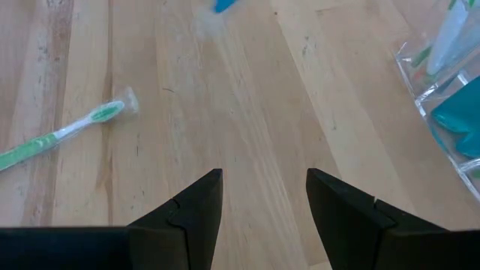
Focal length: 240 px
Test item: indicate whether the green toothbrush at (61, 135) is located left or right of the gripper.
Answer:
Left.
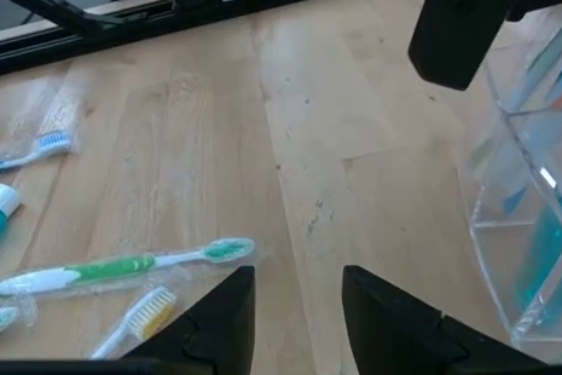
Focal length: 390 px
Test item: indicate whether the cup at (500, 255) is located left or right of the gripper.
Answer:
Right.
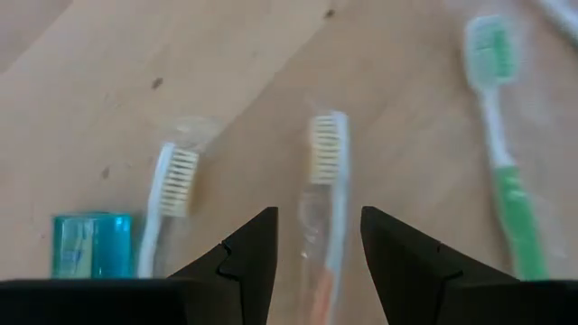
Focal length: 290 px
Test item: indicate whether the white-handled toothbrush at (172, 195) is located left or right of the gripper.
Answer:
Left.
